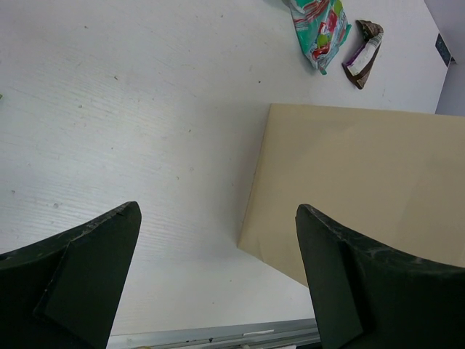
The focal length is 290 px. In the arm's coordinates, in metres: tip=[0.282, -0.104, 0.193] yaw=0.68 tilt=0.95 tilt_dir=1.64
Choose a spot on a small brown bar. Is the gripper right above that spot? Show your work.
Small brown bar: pixel (363, 52)
Going straight down, the gripper lands at: (113, 172)
Offset right in the picture: about 0.391 m
Offset up in the picture: about 0.170 m
Picture right, in the arm's axes = (cos(yaw), sin(yaw)) = (cos(0.68), sin(0.68)) = (0.778, 0.629)
Picture up, in the arm's axes = (-sin(yaw), cos(yaw)) = (-0.629, 0.778)
Move = offset right * picture right + offset up * picture up = 0.391 * (0.778, 0.629) + 0.170 * (-0.629, 0.778) = (0.197, 0.378) m
New position = tip + move = (0.282, -0.104) + (0.197, 0.378) = (0.479, 0.274) m
Distance to move = sqrt(0.197^2 + 0.378^2) = 0.426 m
Lined up (within 0.02 m)? 0.426 >= 0.02, so no
